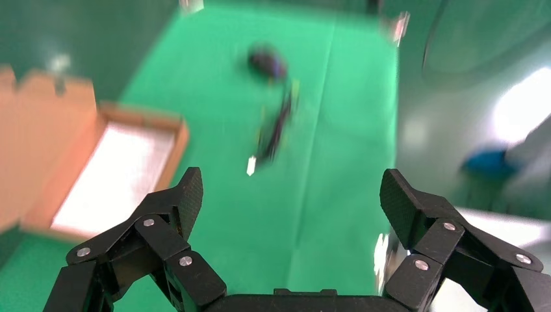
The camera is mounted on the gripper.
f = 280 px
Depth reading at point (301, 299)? 2.8 inches
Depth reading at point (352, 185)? 19.8 inches
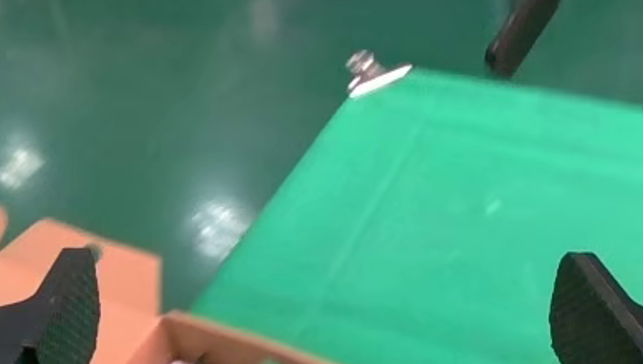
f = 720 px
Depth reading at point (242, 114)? 81.6 inches
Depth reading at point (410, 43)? 90.8 inches
